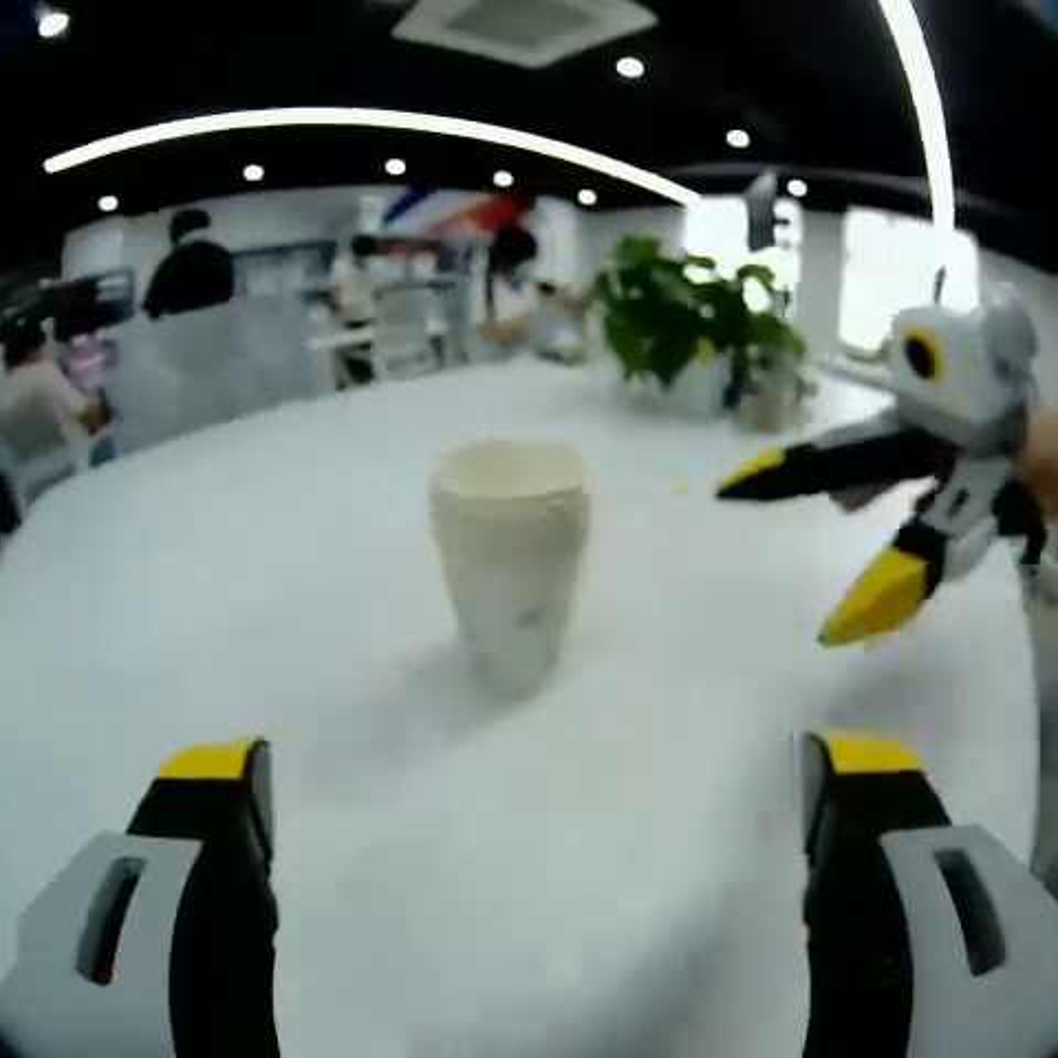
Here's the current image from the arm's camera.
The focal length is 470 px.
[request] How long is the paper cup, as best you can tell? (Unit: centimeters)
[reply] 12.7 centimetres
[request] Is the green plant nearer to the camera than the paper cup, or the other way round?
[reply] the paper cup
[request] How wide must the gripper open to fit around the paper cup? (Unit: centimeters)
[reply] 5.8 centimetres
